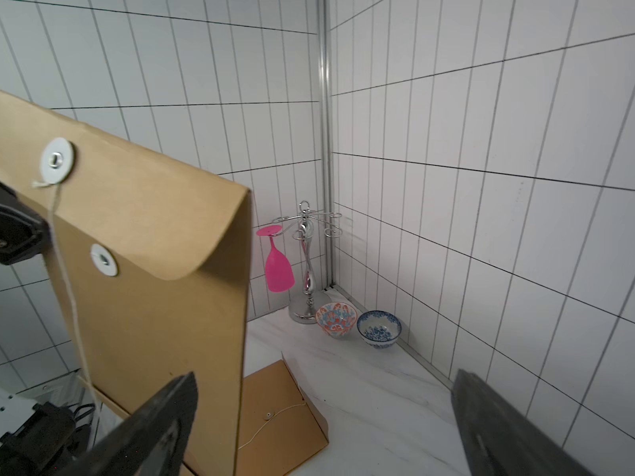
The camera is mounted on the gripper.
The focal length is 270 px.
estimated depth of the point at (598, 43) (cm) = 31.3
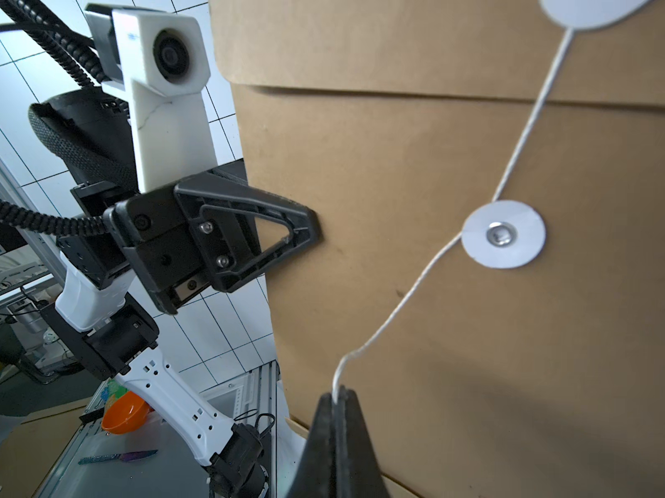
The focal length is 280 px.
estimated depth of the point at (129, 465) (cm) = 66.0
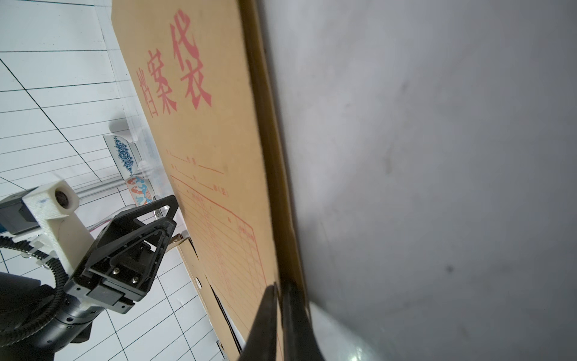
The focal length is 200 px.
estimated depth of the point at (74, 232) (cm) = 22.4
